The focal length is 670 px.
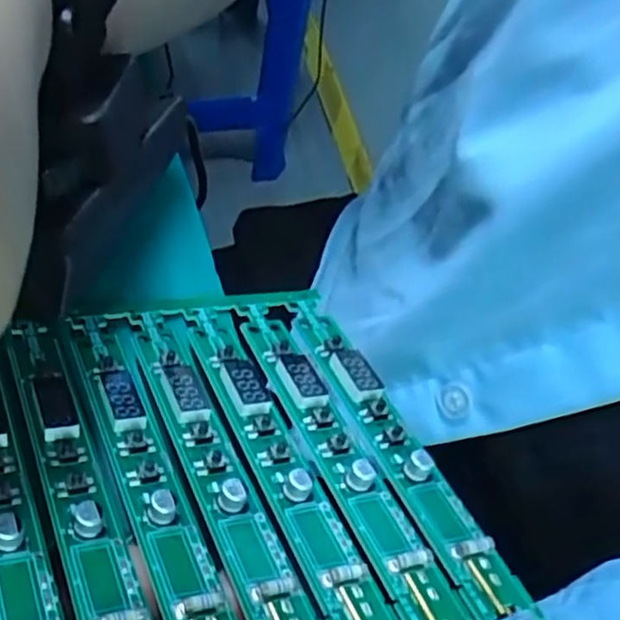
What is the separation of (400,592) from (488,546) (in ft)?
0.085

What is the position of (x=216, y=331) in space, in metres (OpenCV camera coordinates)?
(-0.027, 0.007, 0.195)

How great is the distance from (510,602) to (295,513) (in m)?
0.050

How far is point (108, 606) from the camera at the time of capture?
116 millimetres

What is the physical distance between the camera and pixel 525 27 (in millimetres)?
207

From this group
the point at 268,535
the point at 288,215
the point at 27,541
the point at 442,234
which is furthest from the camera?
the point at 288,215

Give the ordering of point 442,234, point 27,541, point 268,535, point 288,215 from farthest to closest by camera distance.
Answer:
point 288,215 > point 442,234 > point 268,535 > point 27,541

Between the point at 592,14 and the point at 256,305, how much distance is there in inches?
3.92

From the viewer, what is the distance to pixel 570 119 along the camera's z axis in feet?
0.655

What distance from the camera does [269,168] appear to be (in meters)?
1.183

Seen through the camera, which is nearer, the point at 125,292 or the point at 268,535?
the point at 268,535

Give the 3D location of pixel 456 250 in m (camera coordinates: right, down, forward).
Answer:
(0.039, -0.014, 0.223)

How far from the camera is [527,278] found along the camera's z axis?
0.204 m

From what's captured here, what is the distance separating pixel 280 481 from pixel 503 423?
88 millimetres

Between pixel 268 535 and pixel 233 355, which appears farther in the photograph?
pixel 233 355

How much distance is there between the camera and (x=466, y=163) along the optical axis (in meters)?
0.220

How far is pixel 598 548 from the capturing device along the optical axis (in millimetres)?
193

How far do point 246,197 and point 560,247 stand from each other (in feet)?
3.406

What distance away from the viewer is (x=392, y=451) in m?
0.178

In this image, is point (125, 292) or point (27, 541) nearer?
point (27, 541)

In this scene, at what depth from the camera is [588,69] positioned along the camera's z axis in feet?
0.654

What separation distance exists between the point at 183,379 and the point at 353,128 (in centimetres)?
107.2

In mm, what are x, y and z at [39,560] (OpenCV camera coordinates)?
(-53, 49, 119)
